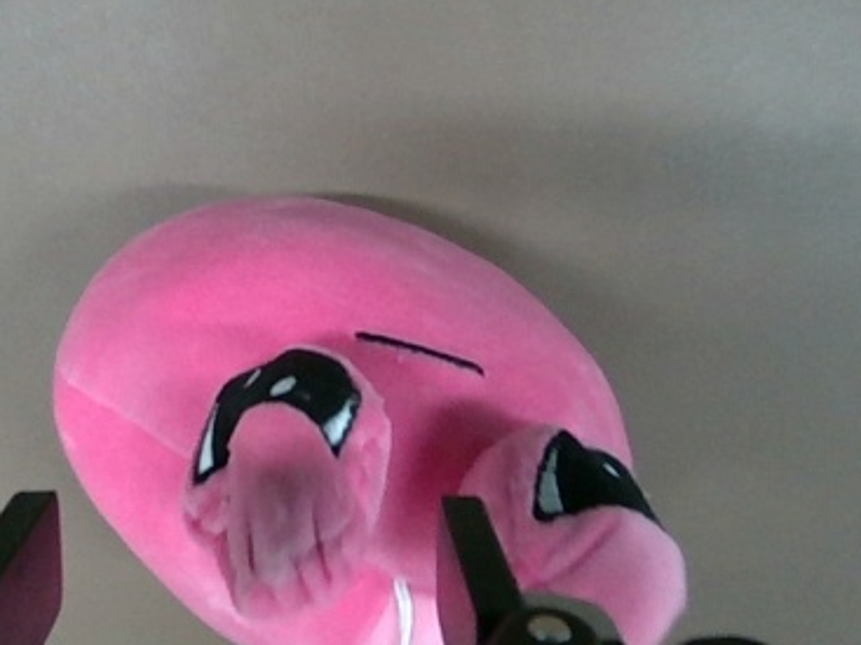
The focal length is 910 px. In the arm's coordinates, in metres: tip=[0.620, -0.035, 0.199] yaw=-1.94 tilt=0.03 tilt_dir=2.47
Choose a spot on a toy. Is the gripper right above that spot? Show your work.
Toy: at (320, 331)
Spot straight below the gripper: (258, 482)
Error right in the image ≈ 0.014 m
Error up in the image ≈ 0.025 m
Image right, in the arm's axes = (cos(yaw), sin(yaw)) = (cos(-1.94), sin(-1.94)) = (-0.361, -0.933)
Image up, in the arm's axes = (-sin(yaw), cos(yaw)) = (0.933, -0.361)
Move = error right × image right + error up × image up = 0.014 × (-0.361, -0.933) + 0.025 × (0.933, -0.361) = (0.018, -0.022) m
Target = tip + move = (0.620, -0.035) + (0.018, -0.022) = (0.638, -0.057) m
Distance to move = √(0.018² + (-0.022)²) = 0.028 m
Lined up (within 0.02 m)? 0.028 ≥ 0.02, so no
